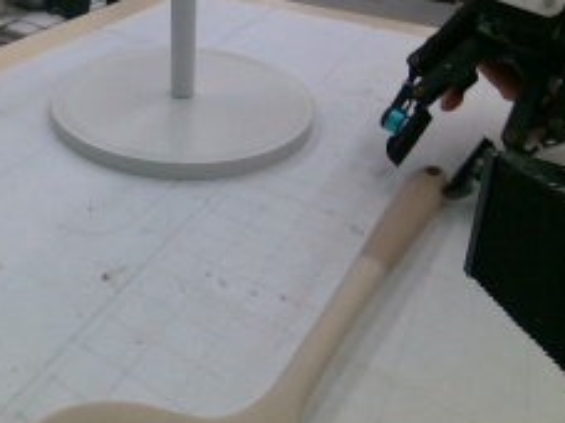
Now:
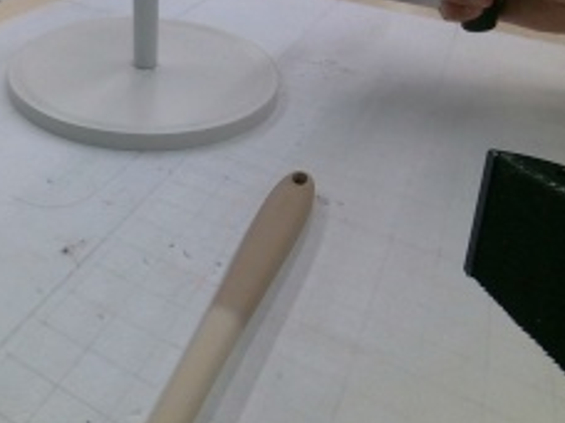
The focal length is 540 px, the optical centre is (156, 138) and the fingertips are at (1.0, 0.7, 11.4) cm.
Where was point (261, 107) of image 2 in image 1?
[296, 137]
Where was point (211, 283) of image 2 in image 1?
[246, 312]
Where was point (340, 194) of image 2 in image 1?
[374, 225]
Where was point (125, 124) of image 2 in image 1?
[163, 154]
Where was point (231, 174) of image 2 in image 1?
[266, 204]
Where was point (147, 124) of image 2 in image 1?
[184, 154]
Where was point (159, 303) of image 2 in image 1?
[196, 330]
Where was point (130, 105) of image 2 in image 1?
[167, 134]
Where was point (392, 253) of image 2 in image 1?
[428, 286]
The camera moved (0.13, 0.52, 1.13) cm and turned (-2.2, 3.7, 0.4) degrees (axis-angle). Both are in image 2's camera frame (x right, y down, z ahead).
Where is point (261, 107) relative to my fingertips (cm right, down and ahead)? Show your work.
In image 1: (296, 137)
Lens distortion: small
With the camera's turn undone = (296, 137) rotated by (2.2, -3.7, -0.4) degrees = (259, 116)
Parallax in y = 116 − 107 = 9 px, too small to triangulate
Depth ≈ 37.2 cm
Right of the camera = (x − centre x) × depth ÷ focal length = (261 − 156) × 37.2 ÷ 540 = 7.2 cm
Down from the camera = (y − centre y) × depth ÷ focal length = (107 − 138) × 37.2 ÷ 540 = -2.1 cm
From the fingertips = (right, down, depth) − fingertips = (7.2, -2.1, 37.2) − (1.0, 0.7, 11.4) = (6.2, -2.8, 25.8) cm
Between the fingers? no
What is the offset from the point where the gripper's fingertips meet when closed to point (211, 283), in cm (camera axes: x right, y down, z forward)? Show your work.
In image 1: (246, 312)
Lens distortion: small
With the camera's turn undone = (246, 312) rotated by (2.2, -3.7, -0.4) degrees = (211, 287)
Parallax in y = 287 − 283 = 4 px, too small to triangulate
Depth ≈ 25.2 cm
Right of the camera = (x − centre x) × depth ÷ focal length = (211 − 156) × 25.2 ÷ 540 = 2.6 cm
Down from the camera = (y − centre y) × depth ÷ focal length = (283 − 138) × 25.2 ÷ 540 = 6.8 cm
From the fingertips = (right, down, depth) − fingertips = (2.6, 6.8, 25.2) − (1.0, 0.7, 11.4) = (1.6, 6.1, 13.8) cm
Between the fingers? no
